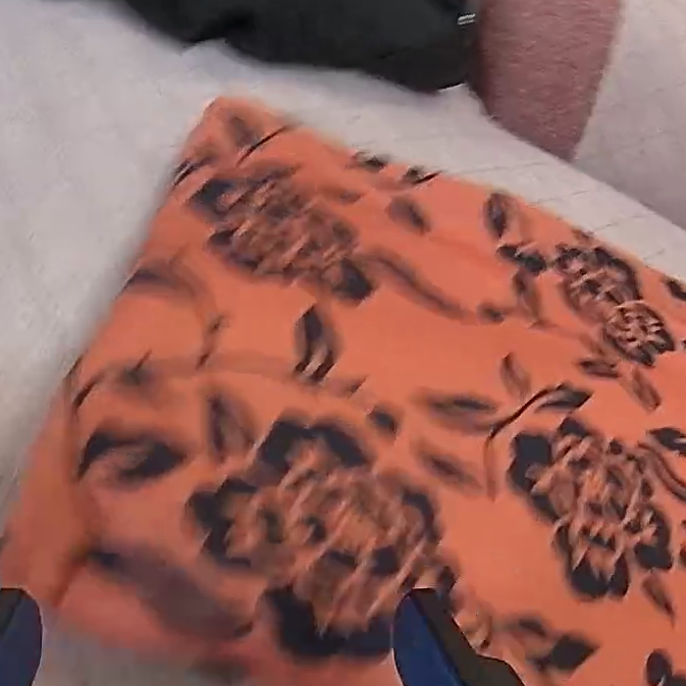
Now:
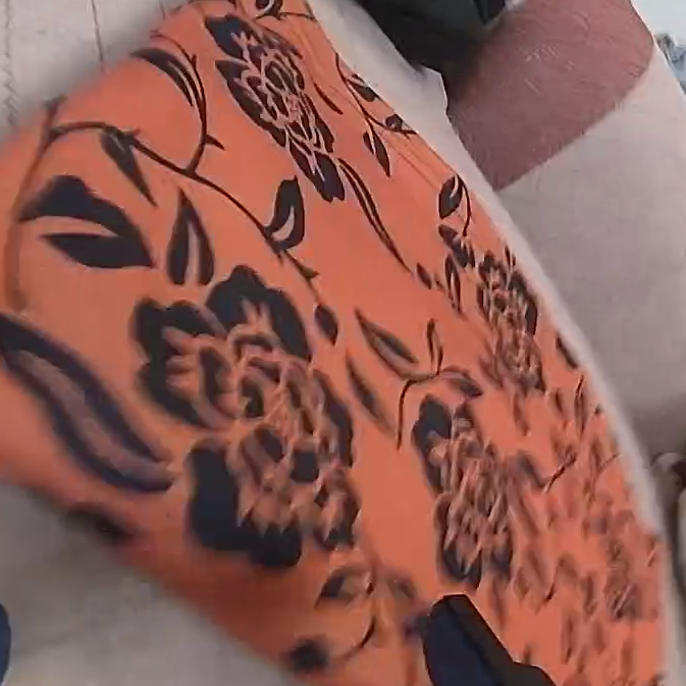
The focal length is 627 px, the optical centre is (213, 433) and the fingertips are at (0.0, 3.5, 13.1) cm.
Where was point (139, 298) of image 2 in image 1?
[190, 491]
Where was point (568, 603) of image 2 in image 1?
out of view
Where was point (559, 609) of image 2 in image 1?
out of view
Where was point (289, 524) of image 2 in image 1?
[374, 619]
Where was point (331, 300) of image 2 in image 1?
[386, 395]
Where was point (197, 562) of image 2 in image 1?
[304, 672]
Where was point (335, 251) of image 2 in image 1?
[380, 346]
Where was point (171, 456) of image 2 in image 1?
[246, 605]
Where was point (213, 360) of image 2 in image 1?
[268, 514]
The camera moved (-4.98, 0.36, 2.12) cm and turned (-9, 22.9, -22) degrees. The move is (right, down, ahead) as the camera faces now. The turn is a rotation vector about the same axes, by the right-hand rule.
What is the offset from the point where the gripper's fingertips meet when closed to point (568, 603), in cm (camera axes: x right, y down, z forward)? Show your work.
Same point in image 1: out of view, so can't triangulate
Depth: about 26.3 cm
Right of the camera: about 17.4 cm
Down from the camera: about 8.3 cm
Offset = (right, down, depth) - fingertips = (17.4, 8.3, 26.3) - (0.0, 3.5, 13.1) = (17.4, 4.8, 13.2) cm
Between the fingers? no
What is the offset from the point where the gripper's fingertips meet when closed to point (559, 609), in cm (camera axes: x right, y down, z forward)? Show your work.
Same point in image 1: out of view, so can't triangulate
Depth: about 25.2 cm
Right of the camera: about 16.1 cm
Down from the camera: about 8.2 cm
Offset = (right, down, depth) - fingertips = (16.1, 8.2, 25.2) - (0.0, 3.5, 13.1) = (16.1, 4.7, 12.1) cm
Between the fingers? no
